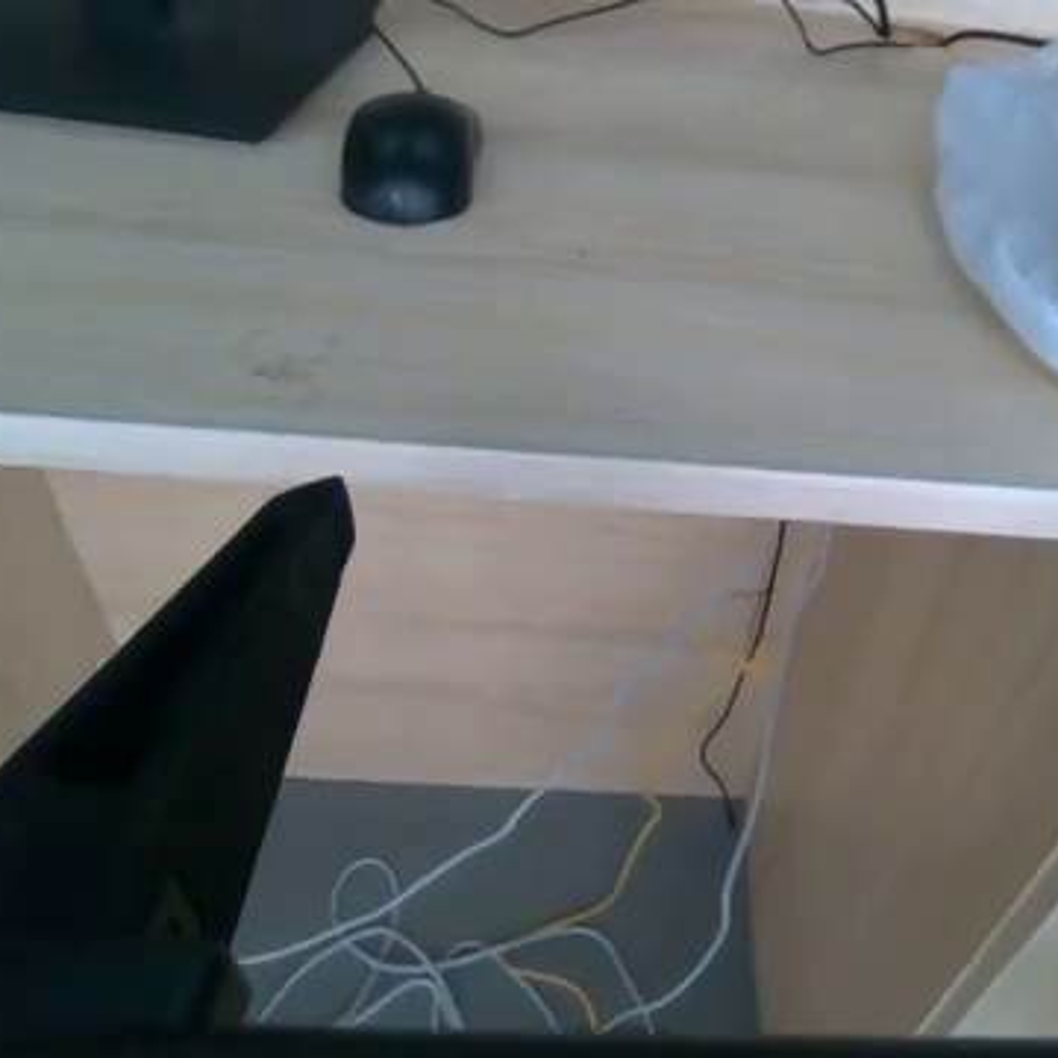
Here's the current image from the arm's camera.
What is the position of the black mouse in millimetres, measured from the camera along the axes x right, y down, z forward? (-104, -161, 387)
